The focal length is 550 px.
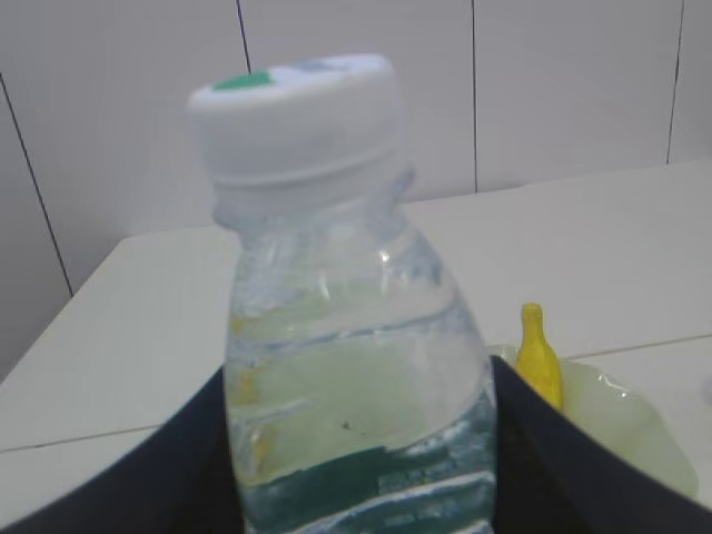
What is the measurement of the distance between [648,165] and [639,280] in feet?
1.808

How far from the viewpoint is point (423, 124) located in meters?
1.019

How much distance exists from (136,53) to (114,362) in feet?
1.823

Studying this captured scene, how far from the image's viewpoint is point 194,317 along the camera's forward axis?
2.232 feet

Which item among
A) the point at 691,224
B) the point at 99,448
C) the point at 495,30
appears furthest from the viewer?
the point at 495,30

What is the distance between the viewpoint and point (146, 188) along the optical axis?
3.266 ft

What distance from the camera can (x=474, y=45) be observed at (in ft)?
3.206

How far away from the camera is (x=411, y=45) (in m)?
0.963

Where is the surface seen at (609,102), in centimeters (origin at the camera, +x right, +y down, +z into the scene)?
(47.8, -27.7, 104.7)

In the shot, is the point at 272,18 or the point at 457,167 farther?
the point at 457,167

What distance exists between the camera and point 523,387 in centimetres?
10.0

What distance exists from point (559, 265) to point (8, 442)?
2.086 ft

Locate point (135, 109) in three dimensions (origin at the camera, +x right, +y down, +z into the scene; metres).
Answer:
(-0.381, -0.238, 0.944)

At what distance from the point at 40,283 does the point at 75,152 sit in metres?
0.265

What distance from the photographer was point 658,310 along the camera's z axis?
0.588 metres

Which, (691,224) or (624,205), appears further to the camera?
(624,205)

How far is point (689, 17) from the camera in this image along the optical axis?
3.291 feet

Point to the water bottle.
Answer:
(344,333)
